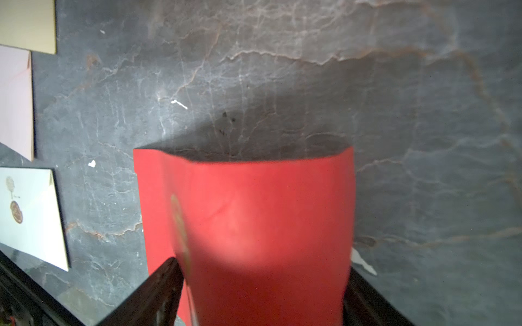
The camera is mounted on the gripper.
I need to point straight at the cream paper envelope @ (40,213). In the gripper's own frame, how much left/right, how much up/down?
Left by 261 mm / down by 61 mm.

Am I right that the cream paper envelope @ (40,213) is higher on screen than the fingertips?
Yes.

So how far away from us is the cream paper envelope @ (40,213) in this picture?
219 mm.

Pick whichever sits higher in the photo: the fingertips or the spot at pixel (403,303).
The fingertips.

